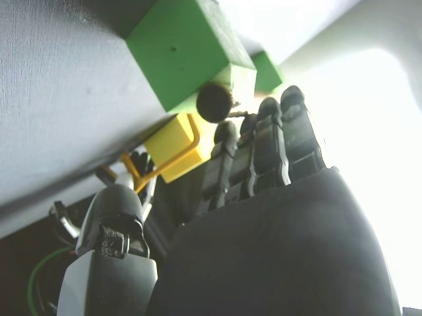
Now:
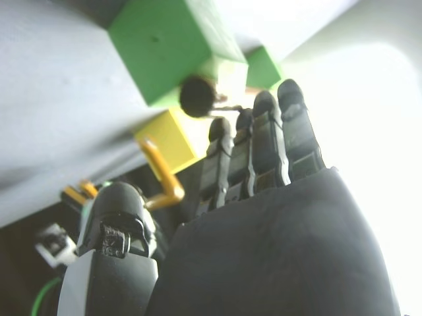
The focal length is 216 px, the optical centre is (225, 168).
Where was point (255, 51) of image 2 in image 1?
[257, 56]
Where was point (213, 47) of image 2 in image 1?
[229, 55]
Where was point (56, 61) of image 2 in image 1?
[81, 71]
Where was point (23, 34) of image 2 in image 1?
[56, 47]
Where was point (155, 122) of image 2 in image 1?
[165, 126]
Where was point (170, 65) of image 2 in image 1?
[187, 72]
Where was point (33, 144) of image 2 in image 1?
[51, 149]
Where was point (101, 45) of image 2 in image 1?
[120, 55]
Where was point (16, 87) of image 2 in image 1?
[43, 95]
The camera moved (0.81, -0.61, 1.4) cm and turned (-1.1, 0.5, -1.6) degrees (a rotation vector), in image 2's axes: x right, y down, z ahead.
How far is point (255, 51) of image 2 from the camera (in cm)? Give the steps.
Match in image 1: (257, 56)
Lens distortion: small
Without the rotation = (257, 56) rotated by (1.1, -0.5, 1.6) degrees = (259, 52)
Parallax in x = 259 - 255 = 4 px, too small to triangulate
Depth: about 35.3 cm
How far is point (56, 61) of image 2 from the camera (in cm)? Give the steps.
Match in image 1: (81, 71)
Lens distortion: small
Without the rotation = (81, 71) rotated by (1.1, -0.5, 1.6) degrees = (80, 61)
Parallax in x = 80 - 56 = 24 px
Pixels from centre = 80 - 225 = -145 px
Depth = (focal length * move right - pixels from centre * move ahead) / parallax = (216 * 0.81 - (-145) * 1.4) / 24 = (174.96 - (-203)) / 24 = 377.96 / 24 = 15.7 cm
